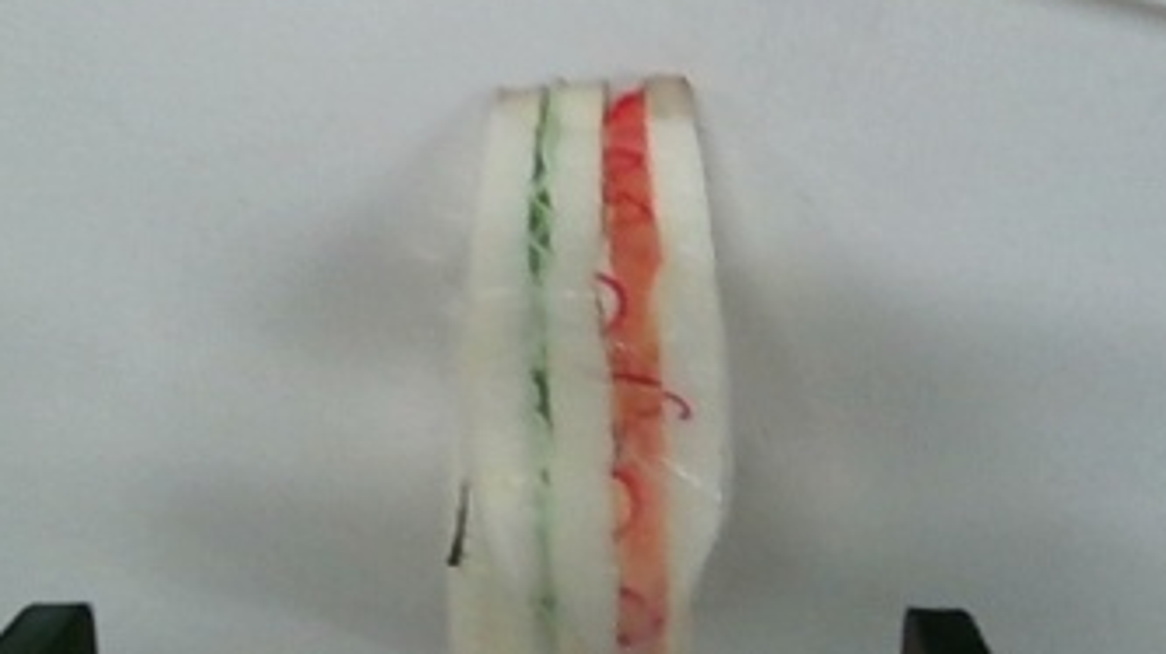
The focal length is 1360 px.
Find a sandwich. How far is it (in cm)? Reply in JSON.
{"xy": [593, 400], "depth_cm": 26.6}
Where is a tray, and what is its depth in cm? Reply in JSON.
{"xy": [117, 211], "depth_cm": 32.1}
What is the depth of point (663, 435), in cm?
26.5
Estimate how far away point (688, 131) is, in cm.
30.7
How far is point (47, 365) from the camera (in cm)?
32.6
